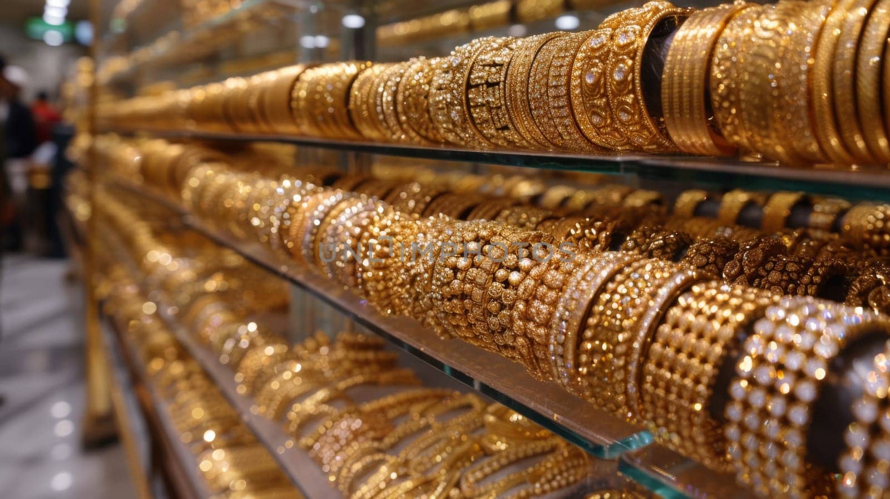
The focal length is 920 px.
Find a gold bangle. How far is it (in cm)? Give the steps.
Position in the image: (564, 96)
Opposite edges: (562, 36), (572, 151)
Span in pixels = sqrt((572 - 562)^2 + (151 - 36)^2) = 115 px
Physical span: about 5.9 cm
Distance = focal length * physical span / span in pixels = 920 * 5.9 / 115 = 47.2 cm
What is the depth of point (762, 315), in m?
0.375
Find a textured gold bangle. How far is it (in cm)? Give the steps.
Position in the image: (695, 366)
Opposite edges: (674, 448), (718, 281)
Span in pixels = sqrt((718 - 674)^2 + (448 - 281)^2) = 173 px
Physical span: about 7.2 cm
Distance = focal length * physical span / span in pixels = 920 * 7.2 / 173 = 38.3 cm
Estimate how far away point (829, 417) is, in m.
0.346
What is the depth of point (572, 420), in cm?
45.4
